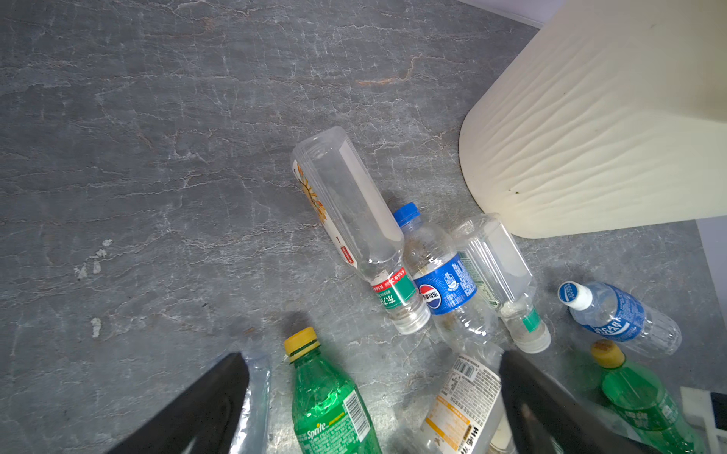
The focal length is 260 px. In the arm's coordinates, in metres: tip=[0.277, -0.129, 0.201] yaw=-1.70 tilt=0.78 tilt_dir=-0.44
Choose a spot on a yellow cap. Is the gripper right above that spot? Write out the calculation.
Yellow cap: at (301, 342)
Spot straight below the gripper: (314, 326)
Offset right in the image ~ -0.013 m
Offset up in the image ~ -0.012 m
Image right, in the arm's axes = (cos(yaw), sin(yaw)) = (cos(-1.70), sin(-1.70)) = (-0.129, -0.992)
Image up, in the arm's axes = (-sin(yaw), cos(yaw)) = (0.992, -0.129)
Move = offset right * image right + offset up * image up = -0.013 * (-0.129, -0.992) + (-0.012) * (0.992, -0.129) = (-0.010, 0.014) m
Goal = tip + move = (0.277, -0.129) + (-0.010, 0.014) = (0.267, -0.115) m
Length of the move = sqrt((-0.010)**2 + 0.014**2) = 0.017 m
Lined up (within 0.02 m)? 0.017 < 0.02, so yes
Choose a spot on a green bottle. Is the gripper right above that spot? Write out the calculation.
Green bottle: at (331, 420)
Spot straight below the gripper: (314, 326)
Offset right in the image ~ 0.012 m
Offset up in the image ~ -0.064 m
Image right, in the arm's axes = (cos(yaw), sin(yaw)) = (cos(-1.70), sin(-1.70)) = (-0.129, -0.992)
Image up, in the arm's axes = (-sin(yaw), cos(yaw)) = (0.992, -0.129)
Move = offset right * image right + offset up * image up = 0.012 * (-0.129, -0.992) + (-0.064) * (0.992, -0.129) = (-0.065, -0.004) m
Goal = tip + move = (0.277, -0.129) + (-0.065, -0.004) = (0.212, -0.133) m
Length of the move = sqrt((-0.065)**2 + (-0.004)**2) = 0.065 m
Lined up (within 0.02 m)? 0.065 >= 0.02, so no
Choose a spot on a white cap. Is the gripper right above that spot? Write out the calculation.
White cap: at (574, 294)
Spot straight below the gripper: (314, 326)
Offset right in the image ~ 0.324 m
Offset up in the image ~ 0.029 m
Image right, in the arm's axes = (cos(yaw), sin(yaw)) = (cos(-1.70), sin(-1.70)) = (-0.129, -0.992)
Image up, in the arm's axes = (-sin(yaw), cos(yaw)) = (0.992, -0.129)
Move = offset right * image right + offset up * image up = 0.324 * (-0.129, -0.992) + 0.029 * (0.992, -0.129) = (-0.013, -0.325) m
Goal = tip + move = (0.277, -0.129) + (-0.013, -0.325) = (0.264, -0.454) m
Length of the move = sqrt((-0.013)**2 + (-0.325)**2) = 0.325 m
Lined up (within 0.02 m)? 0.325 >= 0.02, so no
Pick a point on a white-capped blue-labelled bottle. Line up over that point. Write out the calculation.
White-capped blue-labelled bottle: at (607, 311)
Spot straight below the gripper: (314, 326)
Offset right in the image ~ 0.354 m
Offset up in the image ~ 0.009 m
Image right, in the arm's axes = (cos(yaw), sin(yaw)) = (cos(-1.70), sin(-1.70)) = (-0.129, -0.992)
Image up, in the arm's axes = (-sin(yaw), cos(yaw)) = (0.992, -0.129)
Move = offset right * image right + offset up * image up = 0.354 * (-0.129, -0.992) + 0.009 * (0.992, -0.129) = (-0.037, -0.352) m
Goal = tip + move = (0.277, -0.129) + (-0.037, -0.352) = (0.240, -0.481) m
Length of the move = sqrt((-0.037)**2 + (-0.352)**2) = 0.354 m
Already lined up (within 0.02 m)? 0.354 >= 0.02, so no
